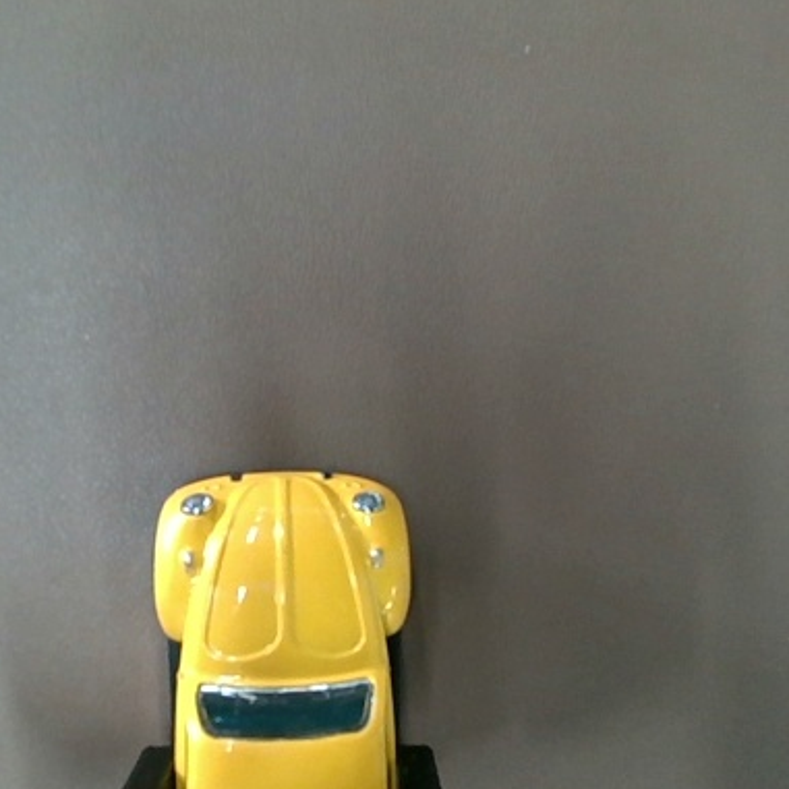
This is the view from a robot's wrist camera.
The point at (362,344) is 0.000 m above the table.
